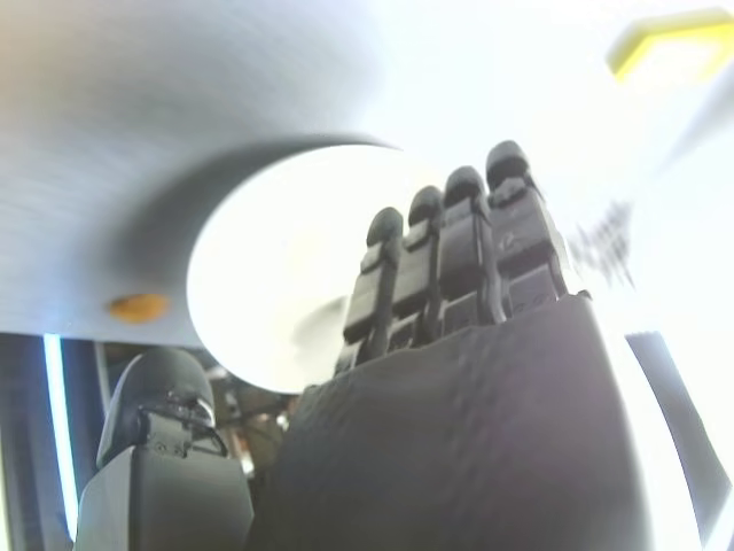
Point x=60, y=263 has a depth from the camera of 229 millimeters.
A straight line from point x=137, y=78 to point x=40, y=206 would be 94 millimeters long.
The distance separating point x=459, y=95 and point x=679, y=43 is roughly 133 millimeters.
The nearer to the camera, of point x=137, y=78 and point x=484, y=114, is point x=137, y=78.
A straight line from point x=60, y=263 to point x=484, y=114 would be 277 millimeters long.
